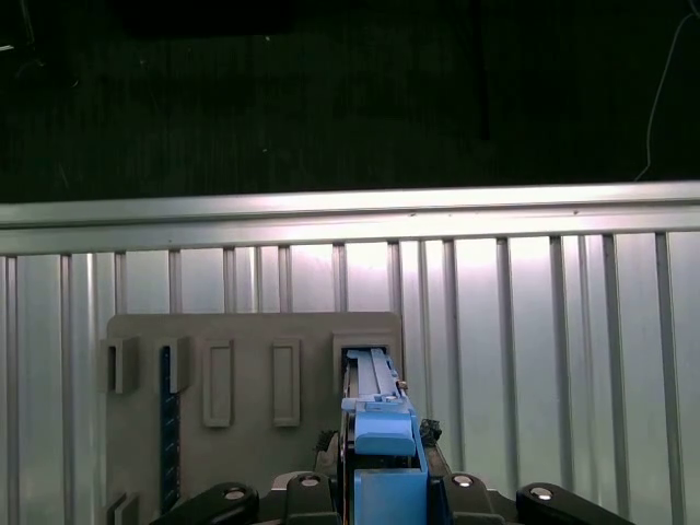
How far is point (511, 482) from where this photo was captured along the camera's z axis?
0.310m

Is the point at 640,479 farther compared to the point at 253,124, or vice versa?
the point at 253,124

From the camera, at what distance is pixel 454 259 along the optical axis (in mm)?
314

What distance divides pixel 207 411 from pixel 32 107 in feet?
3.936

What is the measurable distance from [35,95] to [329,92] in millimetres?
758

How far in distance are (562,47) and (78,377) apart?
4.291 feet

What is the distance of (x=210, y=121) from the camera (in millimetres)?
1109

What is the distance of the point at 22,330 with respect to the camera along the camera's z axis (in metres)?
0.306

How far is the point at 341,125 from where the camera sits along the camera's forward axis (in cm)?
111.3

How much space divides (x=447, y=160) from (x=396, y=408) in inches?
41.27

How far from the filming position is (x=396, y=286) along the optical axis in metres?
0.313

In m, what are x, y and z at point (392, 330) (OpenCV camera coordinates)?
(0.030, 0.043, 0.304)

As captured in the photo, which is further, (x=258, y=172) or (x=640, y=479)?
(x=258, y=172)

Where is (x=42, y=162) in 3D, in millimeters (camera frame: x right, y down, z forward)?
(-788, -273, 1101)

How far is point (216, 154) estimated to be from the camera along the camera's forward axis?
1.105 meters

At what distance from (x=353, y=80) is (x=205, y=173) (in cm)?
45.2

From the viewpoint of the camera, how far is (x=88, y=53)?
111.1cm

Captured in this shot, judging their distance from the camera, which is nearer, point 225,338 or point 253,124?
point 225,338

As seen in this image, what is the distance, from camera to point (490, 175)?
1.115 m

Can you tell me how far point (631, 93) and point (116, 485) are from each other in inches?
54.66

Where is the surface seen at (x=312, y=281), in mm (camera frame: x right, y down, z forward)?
(-26, 9, 311)
